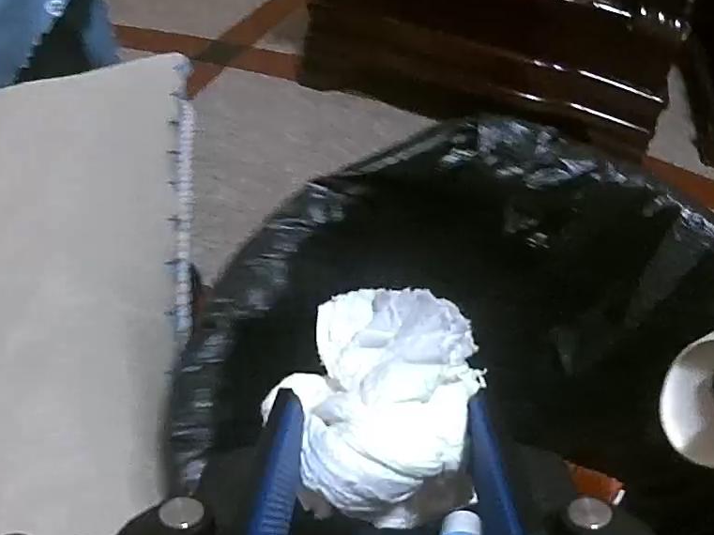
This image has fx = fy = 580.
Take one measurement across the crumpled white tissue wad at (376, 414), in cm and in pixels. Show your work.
Physical size ≈ 5.6 cm
Endpoints: (333, 507), (432, 295)
Size in pixels = √((432 − 333)² + (507 − 295)²) = 234 px
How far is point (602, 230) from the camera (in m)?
0.32
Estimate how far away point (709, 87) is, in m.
1.29
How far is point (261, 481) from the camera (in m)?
0.09
